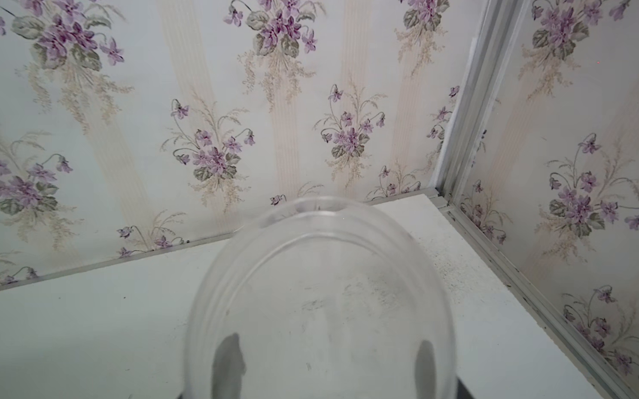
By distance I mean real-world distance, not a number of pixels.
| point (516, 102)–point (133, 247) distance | 65 centimetres. |
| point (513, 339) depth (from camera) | 36 centimetres. |
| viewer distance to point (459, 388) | 7 centimetres. |
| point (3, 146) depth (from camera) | 36 centimetres. |
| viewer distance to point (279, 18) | 37 centimetres. |
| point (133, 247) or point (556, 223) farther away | Point (133, 247). |
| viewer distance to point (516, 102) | 44 centimetres. |
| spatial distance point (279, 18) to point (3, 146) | 37 centimetres. |
